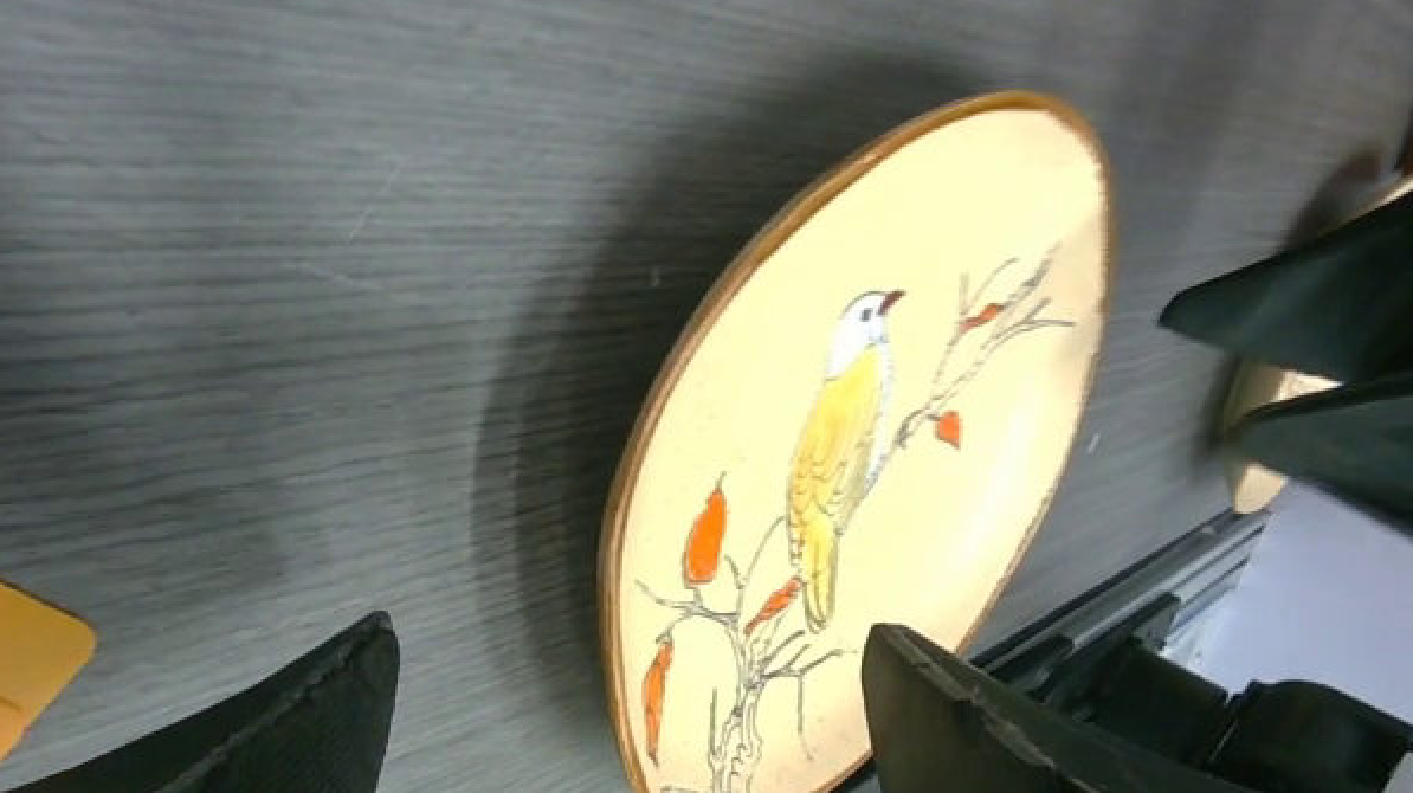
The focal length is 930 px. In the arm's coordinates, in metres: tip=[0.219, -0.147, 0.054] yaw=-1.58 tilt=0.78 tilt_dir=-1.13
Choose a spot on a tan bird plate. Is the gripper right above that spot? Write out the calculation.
Tan bird plate: pixel (848, 453)
Where the gripper would land: (476, 515)
Error right in the image ≈ 0.103 m
Error up in the image ≈ -0.018 m, ignoring height (the point only appears above the landing spot because of the viewpoint)
Image right, in the arm's axes = (cos(yaw), sin(yaw)) = (cos(-1.58), sin(-1.58)) = (-0.009, -1.000)
Image up, in the arm's axes = (-sin(yaw), cos(yaw)) = (1.000, -0.009)
Move = error right × image right + error up × image up = 0.103 × (-0.009, -1.000) + (-0.018) × (1.000, -0.009) = (-0.019, -0.103) m
Target = tip + move = (0.219, -0.147) + (-0.019, -0.103) = (0.200, -0.250) m
Distance to move = √((-0.019)² + (-0.103)²) = 0.105 m
Lined up (within 0.02 m)? 0.105 ≥ 0.02, so no
